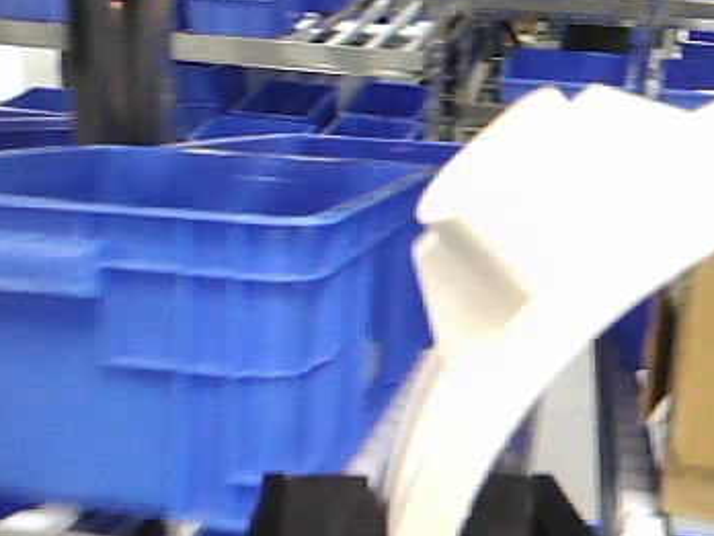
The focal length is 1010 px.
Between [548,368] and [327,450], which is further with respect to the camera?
[327,450]

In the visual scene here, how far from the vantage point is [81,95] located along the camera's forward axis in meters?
1.019

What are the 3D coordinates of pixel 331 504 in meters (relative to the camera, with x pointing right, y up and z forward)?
(-0.003, -0.025, 0.108)

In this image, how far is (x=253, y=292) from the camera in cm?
50.1

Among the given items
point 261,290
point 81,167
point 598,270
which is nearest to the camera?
point 598,270

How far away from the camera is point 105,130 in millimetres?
1024

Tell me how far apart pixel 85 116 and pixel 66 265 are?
0.544 meters

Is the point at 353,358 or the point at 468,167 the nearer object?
the point at 468,167

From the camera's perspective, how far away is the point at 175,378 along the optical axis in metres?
0.530

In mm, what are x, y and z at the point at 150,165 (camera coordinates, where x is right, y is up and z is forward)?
(-183, 91, 906)

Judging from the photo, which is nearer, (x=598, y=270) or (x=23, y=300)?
(x=598, y=270)

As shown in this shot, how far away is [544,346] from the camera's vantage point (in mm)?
101

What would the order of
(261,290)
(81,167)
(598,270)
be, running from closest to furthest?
(598,270), (261,290), (81,167)

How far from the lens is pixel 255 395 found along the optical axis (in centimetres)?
52.8

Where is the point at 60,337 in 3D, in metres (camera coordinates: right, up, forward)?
(-0.153, -0.036, 0.530)

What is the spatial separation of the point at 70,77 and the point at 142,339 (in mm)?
571

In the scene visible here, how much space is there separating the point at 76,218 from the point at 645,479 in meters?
0.377

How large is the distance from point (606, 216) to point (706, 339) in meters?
0.489

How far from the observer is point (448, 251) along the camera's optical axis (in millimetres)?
118

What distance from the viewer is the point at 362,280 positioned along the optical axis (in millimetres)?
593

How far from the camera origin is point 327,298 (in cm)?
53.8

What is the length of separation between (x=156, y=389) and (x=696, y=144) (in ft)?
1.501
